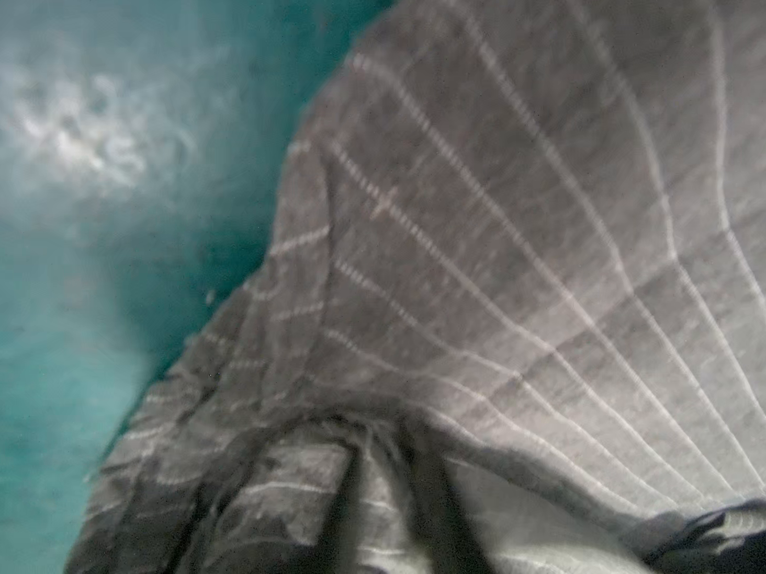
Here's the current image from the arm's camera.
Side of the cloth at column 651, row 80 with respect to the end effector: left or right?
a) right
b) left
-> a
